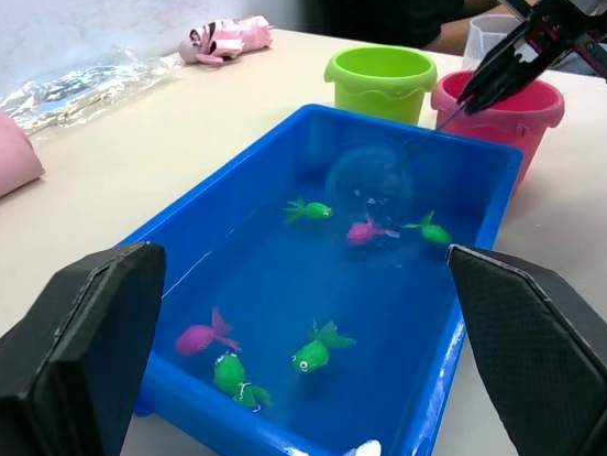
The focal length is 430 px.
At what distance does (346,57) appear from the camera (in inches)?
20.08

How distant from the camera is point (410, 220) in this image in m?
0.373

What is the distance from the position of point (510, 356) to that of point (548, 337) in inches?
0.46

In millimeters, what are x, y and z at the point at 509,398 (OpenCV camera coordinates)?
(37, 30, 77)

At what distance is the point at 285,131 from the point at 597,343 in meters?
0.343

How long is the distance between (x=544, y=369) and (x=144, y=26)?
34.33 inches

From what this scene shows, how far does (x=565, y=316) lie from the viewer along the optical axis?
0.065m

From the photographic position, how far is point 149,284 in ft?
0.282

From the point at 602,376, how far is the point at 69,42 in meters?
0.807

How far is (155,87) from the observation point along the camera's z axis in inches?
27.89

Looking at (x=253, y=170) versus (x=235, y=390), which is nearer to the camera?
(x=235, y=390)

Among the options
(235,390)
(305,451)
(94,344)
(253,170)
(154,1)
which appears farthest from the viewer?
(154,1)

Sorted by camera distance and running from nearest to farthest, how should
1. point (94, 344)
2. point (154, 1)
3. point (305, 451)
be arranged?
point (94, 344)
point (305, 451)
point (154, 1)

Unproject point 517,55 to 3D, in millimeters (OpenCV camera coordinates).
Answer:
(159, -128, 323)

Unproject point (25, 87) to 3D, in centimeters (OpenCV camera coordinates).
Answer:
(-41.8, -21.1, 63.7)

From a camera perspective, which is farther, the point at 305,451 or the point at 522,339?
the point at 305,451

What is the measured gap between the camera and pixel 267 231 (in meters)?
0.364

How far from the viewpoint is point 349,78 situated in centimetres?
45.1

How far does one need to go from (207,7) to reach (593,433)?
970 mm

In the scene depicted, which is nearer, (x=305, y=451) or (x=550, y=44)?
(x=305, y=451)

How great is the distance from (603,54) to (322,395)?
29.0 cm

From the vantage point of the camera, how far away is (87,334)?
2.36 inches

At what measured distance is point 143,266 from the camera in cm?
8.2
